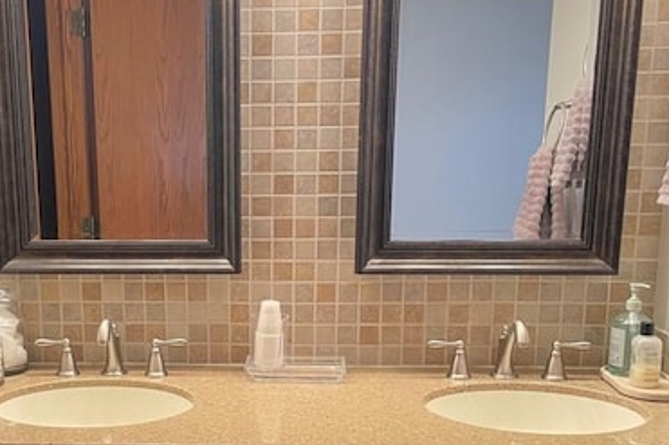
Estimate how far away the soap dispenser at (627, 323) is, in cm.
186.0
